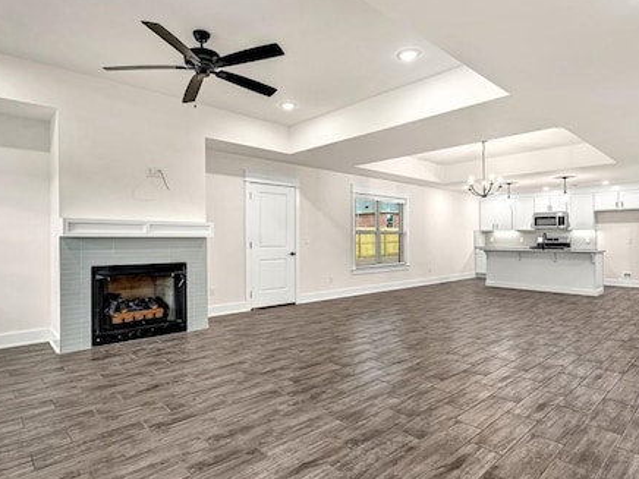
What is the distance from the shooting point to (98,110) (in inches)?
163

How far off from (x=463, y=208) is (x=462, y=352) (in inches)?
311

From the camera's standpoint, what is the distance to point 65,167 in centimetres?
395

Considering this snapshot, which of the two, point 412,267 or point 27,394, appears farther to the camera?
point 412,267

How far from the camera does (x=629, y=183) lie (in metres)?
9.12

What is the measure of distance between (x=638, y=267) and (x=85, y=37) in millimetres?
11960

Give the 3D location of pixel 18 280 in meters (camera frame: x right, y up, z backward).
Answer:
(-3.45, -0.47, -4.18)

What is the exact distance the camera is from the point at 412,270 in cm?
931

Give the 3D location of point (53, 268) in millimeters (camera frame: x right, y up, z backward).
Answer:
(-3087, -338, -4244)

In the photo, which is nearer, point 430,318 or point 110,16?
point 110,16

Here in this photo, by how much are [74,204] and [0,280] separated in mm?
1205

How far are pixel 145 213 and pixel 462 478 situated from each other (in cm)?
417

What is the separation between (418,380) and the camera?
10.4ft

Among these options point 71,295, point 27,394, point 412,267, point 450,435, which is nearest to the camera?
point 450,435

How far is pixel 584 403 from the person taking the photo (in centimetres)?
276

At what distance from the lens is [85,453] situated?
2.10 meters

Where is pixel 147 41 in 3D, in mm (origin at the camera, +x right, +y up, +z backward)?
(-1564, 1796, -3311)

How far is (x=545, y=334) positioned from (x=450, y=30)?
3880 millimetres

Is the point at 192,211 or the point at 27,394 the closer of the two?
the point at 27,394

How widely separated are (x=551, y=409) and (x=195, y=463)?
2377 mm

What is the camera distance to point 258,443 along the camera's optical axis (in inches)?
87.1

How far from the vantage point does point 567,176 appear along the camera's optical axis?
26.4 feet

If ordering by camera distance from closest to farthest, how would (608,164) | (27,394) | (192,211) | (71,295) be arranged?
(27,394)
(71,295)
(192,211)
(608,164)
